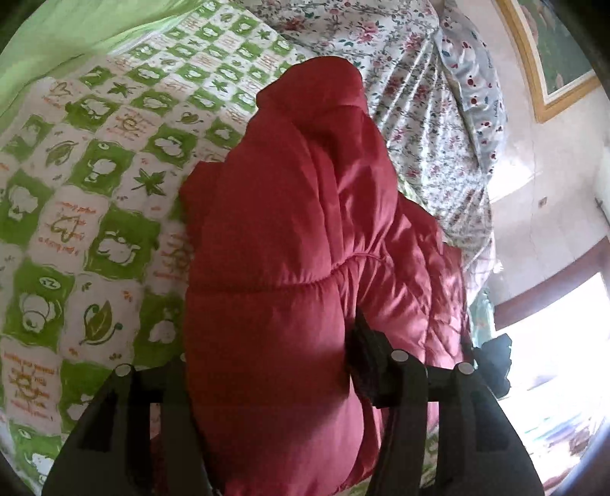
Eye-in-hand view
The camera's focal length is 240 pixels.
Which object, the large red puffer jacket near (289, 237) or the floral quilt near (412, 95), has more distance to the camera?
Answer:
floral quilt
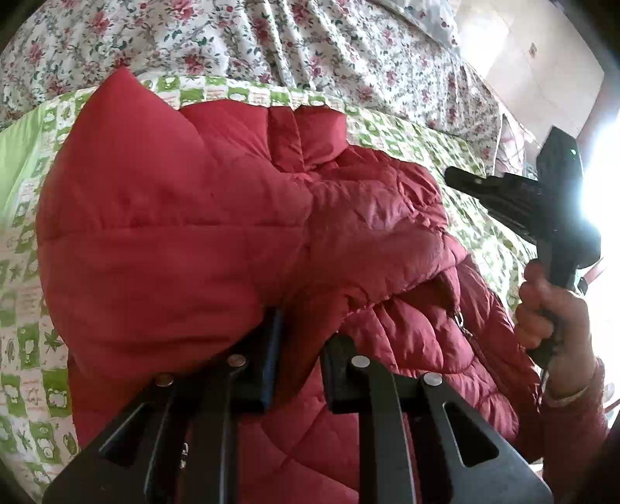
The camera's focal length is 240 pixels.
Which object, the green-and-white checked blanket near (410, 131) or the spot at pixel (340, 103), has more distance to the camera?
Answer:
green-and-white checked blanket near (410, 131)
